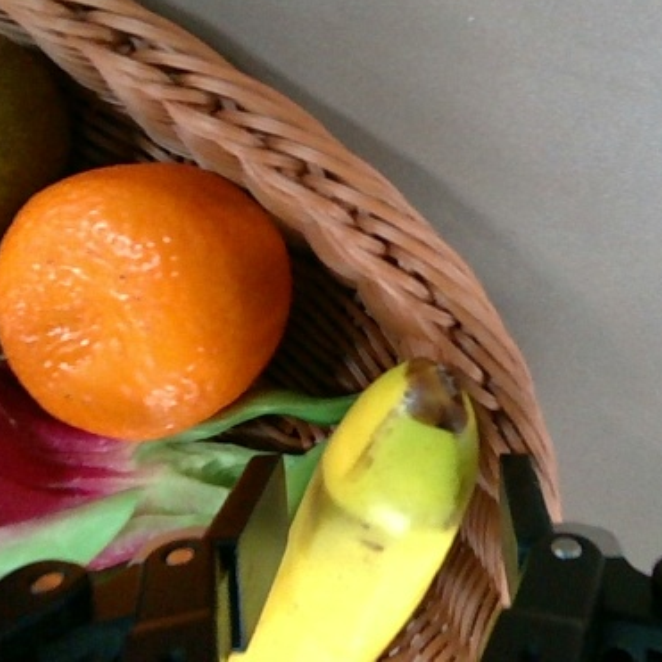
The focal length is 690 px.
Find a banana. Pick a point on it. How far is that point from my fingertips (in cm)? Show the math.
Where the fingertips would meet: pixel (390, 487), depth ≈ 16.4 cm
Banana: pixel (386, 500), depth ≈ 14.1 cm
Forward = object depth − fingertip depth = 14.1 − 16.4 = -2.3 cm
Right of the fingertips ≈ 0.1 cm
Down from the fingertips ≈ -0.6 cm
Distance = √(forward² + right² + down²) = √((-2.3)² + 0.1² + (-0.6)²) = 2.4 cm
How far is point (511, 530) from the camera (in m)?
0.127
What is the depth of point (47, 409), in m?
0.170
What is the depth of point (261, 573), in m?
0.136
